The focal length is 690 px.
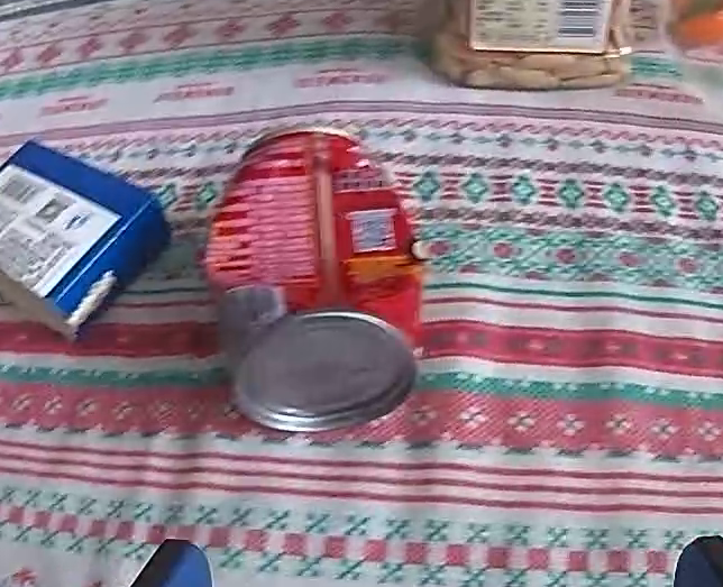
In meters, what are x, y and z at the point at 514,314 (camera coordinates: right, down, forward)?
(0.049, 0.007, 0.219)

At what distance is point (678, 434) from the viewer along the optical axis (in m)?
0.187

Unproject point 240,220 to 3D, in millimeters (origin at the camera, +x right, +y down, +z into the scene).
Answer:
(-37, -22, 207)

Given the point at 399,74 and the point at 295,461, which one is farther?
the point at 399,74

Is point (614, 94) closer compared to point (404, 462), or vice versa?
point (404, 462)

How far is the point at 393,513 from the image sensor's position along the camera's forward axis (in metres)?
0.185

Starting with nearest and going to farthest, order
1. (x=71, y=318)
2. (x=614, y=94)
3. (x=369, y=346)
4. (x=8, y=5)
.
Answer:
(x=369, y=346), (x=71, y=318), (x=614, y=94), (x=8, y=5)

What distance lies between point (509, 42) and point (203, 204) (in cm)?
14.1

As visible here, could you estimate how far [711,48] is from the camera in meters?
0.295

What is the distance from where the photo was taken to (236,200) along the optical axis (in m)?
0.208

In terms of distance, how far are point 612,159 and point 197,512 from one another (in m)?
0.198

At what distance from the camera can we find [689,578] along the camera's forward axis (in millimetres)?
96

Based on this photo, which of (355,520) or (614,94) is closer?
(355,520)

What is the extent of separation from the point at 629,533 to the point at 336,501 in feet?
0.271

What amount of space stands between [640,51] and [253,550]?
27.6 centimetres

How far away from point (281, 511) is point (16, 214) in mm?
156

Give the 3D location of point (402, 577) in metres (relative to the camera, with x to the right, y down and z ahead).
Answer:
(0.010, 0.075, 0.173)

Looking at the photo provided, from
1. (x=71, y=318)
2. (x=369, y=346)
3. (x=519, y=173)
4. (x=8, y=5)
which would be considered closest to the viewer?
(x=369, y=346)

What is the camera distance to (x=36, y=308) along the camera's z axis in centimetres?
23.0

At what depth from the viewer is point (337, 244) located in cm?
20.8

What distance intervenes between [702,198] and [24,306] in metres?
0.259

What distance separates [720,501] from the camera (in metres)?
0.172

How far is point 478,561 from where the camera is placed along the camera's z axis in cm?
17.3
